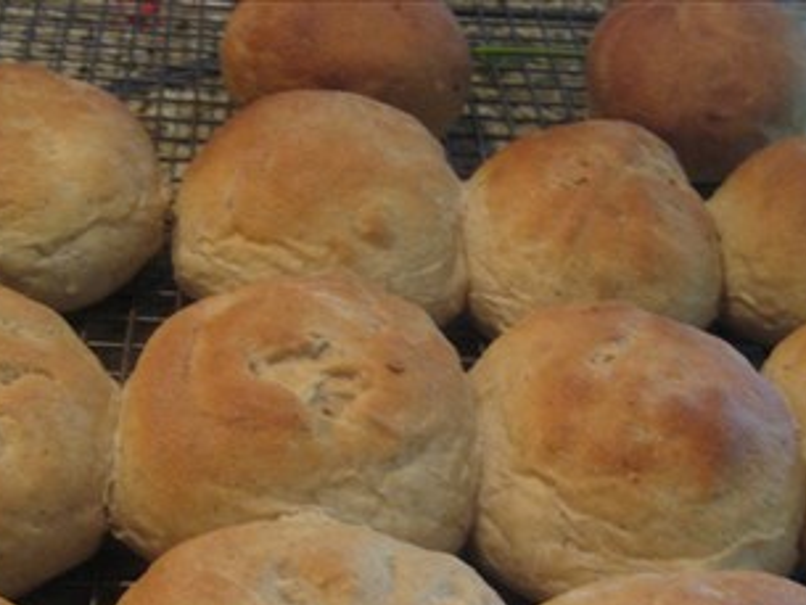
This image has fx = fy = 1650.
The baked bun at pixel x=297, y=418 has a depth from the camera of 16.5 in.
The span of the baked bun at pixel x=297, y=418 along its longest direction is 3.6 in.
